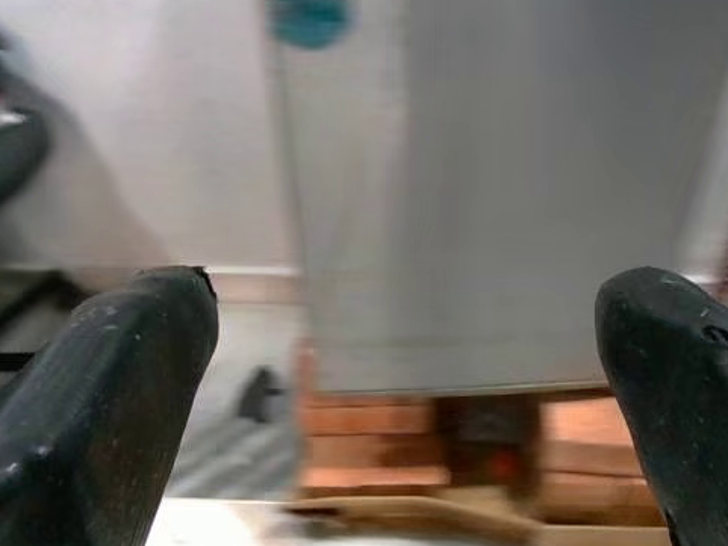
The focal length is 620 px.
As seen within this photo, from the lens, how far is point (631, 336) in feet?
0.295

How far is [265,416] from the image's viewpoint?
107.2 cm

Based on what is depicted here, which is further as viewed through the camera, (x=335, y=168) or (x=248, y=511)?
(x=248, y=511)

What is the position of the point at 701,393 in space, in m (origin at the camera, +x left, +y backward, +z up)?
(-0.040, -0.073, -0.014)

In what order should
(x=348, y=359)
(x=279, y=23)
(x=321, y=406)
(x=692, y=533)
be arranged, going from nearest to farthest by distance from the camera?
(x=692, y=533) < (x=279, y=23) < (x=348, y=359) < (x=321, y=406)

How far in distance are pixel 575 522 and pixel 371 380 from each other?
1.149 ft

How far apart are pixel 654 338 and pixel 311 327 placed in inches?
27.05

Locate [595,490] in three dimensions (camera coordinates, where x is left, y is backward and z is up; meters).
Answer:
(-0.310, -0.818, -0.293)

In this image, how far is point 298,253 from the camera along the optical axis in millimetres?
697

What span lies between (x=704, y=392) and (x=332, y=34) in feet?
1.722

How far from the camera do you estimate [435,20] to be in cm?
53.4

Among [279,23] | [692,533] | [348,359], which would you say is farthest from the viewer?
[348,359]

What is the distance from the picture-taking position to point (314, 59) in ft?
1.821

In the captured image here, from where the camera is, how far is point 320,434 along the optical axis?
94.9cm

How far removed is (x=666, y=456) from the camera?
81 millimetres

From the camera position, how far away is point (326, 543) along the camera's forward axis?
881mm

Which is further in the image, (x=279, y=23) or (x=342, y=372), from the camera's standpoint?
(x=342, y=372)

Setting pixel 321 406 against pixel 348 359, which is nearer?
pixel 348 359

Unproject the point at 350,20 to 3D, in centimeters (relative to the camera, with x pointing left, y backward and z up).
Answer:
(1.2, -53.4, 22.1)

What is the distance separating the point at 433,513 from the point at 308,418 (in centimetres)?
22.9

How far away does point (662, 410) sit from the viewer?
82 mm
